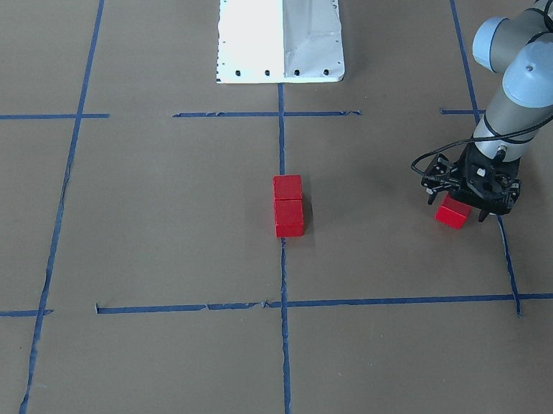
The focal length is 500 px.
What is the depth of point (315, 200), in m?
0.92
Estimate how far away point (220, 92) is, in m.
1.01
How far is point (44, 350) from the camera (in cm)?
78.7
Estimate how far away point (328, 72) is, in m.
1.03
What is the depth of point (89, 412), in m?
0.75
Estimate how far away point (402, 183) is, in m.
0.94
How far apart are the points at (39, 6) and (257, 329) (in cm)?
87.4
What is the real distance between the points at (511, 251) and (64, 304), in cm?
77.7
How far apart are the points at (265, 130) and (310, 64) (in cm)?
18.3
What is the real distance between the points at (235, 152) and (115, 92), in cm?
28.6
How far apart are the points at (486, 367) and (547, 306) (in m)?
0.16
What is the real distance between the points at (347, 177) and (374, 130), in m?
0.13
